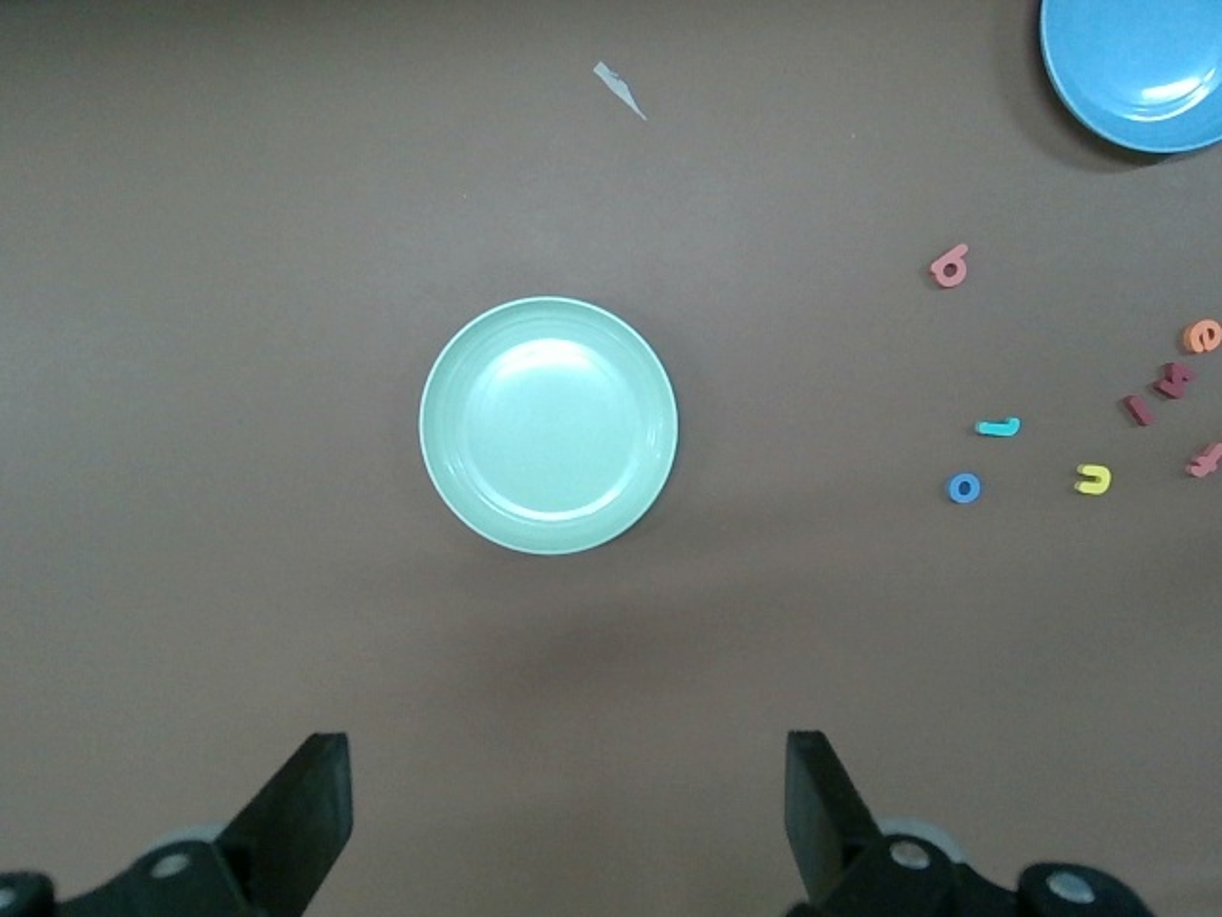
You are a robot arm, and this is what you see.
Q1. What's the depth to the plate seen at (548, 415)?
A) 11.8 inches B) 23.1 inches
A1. B)

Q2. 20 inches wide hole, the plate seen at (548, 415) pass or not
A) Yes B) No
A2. A)

